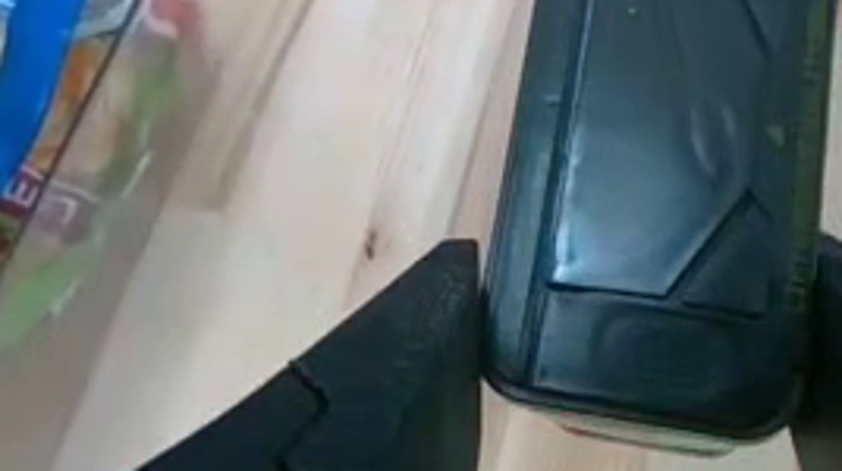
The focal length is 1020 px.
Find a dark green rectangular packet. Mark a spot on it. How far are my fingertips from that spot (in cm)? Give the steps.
Where the fingertips would meet: pixel (641, 284), depth ≈ 11.0 cm
Dark green rectangular packet: pixel (664, 130), depth ≈ 9.8 cm
Ahead = object depth − fingertip depth = 9.8 − 11.0 = -1.2 cm
Right of the fingertips ≈ 0.1 cm
Down from the fingertips ≈ -1.7 cm
Straight-line distance = √(ahead² + right² + down²) = √((-1.2)² + 0.1² + (-1.7)²) = 2.1 cm
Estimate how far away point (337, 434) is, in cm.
6.4
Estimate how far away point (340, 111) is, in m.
0.370
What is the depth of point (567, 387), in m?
0.091
